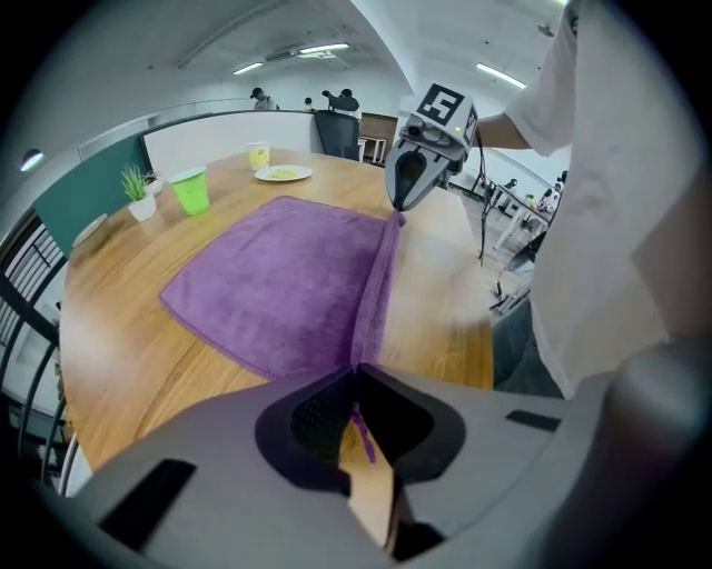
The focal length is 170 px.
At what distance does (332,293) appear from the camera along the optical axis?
6.79 inches

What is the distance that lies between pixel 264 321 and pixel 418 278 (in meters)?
0.184

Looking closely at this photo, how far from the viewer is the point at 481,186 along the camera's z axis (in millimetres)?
3370

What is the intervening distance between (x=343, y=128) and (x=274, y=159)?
1020 mm

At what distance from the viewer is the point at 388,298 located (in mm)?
181

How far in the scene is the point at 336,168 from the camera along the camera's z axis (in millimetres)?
500

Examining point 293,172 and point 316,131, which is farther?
point 316,131

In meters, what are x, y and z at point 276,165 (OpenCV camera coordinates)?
(-0.261, -0.403, 0.468)

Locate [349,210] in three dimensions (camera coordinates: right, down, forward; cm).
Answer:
(-0.7, -13.8, 29.9)

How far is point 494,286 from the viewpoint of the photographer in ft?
4.688

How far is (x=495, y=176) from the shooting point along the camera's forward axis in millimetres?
2979

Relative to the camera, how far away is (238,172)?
39.8cm

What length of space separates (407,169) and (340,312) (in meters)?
0.261

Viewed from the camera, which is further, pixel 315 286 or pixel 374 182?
pixel 374 182

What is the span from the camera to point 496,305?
1.256 meters

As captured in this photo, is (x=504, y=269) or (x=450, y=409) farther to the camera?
(x=504, y=269)

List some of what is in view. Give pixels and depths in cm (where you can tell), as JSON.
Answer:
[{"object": "small potted plant", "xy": [138, 192]}, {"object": "purple towel", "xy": [299, 279], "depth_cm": 17.8}]

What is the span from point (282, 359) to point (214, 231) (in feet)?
0.757
